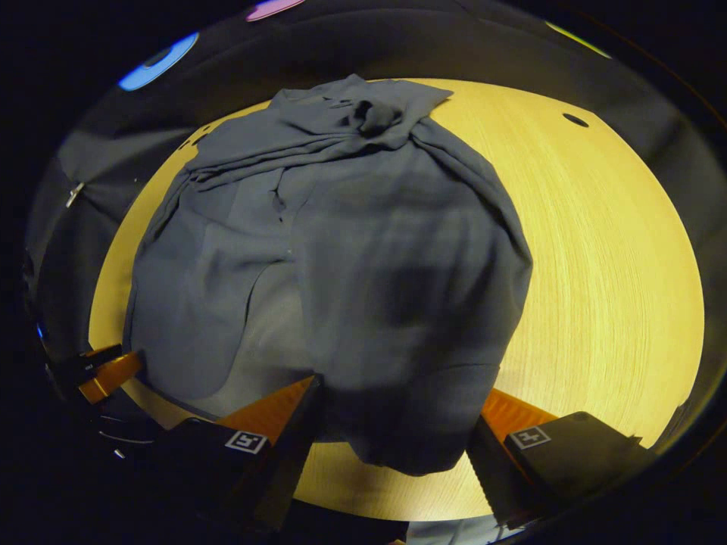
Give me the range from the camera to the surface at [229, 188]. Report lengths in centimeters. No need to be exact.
~27cm.
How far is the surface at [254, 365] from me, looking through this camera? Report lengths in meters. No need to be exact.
~0.16m.
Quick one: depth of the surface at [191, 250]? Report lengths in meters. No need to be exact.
~0.23m.
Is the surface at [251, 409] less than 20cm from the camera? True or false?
True.
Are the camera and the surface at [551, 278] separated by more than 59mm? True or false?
True.
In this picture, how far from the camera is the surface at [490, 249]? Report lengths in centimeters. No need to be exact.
~16cm.
